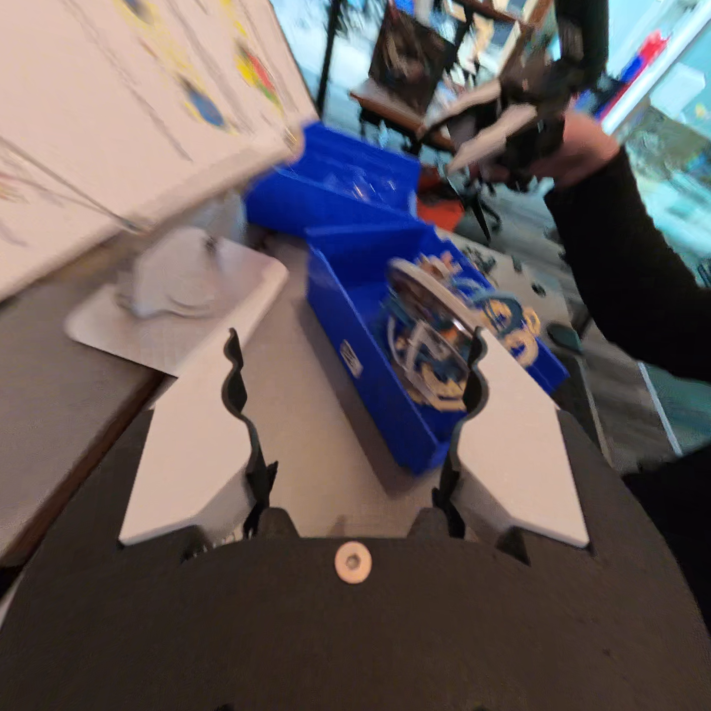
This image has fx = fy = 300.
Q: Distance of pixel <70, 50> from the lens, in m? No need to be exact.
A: Approximately 0.17m.
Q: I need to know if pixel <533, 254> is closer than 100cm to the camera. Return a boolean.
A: false
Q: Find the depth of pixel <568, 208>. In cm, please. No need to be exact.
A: Estimated at 39cm.
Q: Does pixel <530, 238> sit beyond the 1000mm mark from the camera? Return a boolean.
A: true
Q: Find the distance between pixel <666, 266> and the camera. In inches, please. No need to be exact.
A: It's about 14in away.
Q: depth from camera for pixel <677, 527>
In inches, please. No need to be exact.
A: Estimated at 14in.
